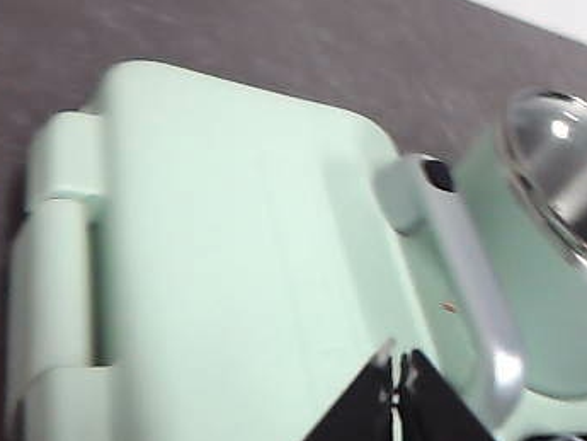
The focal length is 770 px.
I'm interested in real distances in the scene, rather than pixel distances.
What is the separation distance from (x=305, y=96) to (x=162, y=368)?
0.34 metres

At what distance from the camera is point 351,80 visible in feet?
2.06

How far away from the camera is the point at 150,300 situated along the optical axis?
0.968 ft

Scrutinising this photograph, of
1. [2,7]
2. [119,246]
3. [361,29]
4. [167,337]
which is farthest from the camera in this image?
[361,29]

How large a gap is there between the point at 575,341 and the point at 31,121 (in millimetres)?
311

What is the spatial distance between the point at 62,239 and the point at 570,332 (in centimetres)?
23.8

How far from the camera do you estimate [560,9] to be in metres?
0.92

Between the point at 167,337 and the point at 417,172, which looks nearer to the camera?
the point at 167,337

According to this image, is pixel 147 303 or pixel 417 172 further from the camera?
pixel 417 172

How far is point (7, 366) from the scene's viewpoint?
1.060ft

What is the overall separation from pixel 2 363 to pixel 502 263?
23.0 centimetres

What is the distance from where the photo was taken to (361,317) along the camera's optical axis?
13.17 inches

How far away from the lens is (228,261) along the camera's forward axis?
323mm

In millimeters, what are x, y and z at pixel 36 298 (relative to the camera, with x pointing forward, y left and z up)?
(299, 92, -28)

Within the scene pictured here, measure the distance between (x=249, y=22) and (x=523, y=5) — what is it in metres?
0.44

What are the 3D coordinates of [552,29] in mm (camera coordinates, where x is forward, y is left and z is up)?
(943, -327, 243)

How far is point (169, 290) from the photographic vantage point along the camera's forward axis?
0.988ft

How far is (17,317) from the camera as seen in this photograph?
1.042 feet

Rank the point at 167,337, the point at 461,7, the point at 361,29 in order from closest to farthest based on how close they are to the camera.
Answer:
the point at 167,337 → the point at 361,29 → the point at 461,7

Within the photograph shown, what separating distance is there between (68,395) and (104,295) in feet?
0.15

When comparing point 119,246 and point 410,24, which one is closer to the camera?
point 119,246

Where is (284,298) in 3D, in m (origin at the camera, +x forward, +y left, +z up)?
(0.323, 0.003, -0.032)

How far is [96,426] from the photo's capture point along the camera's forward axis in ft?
0.87
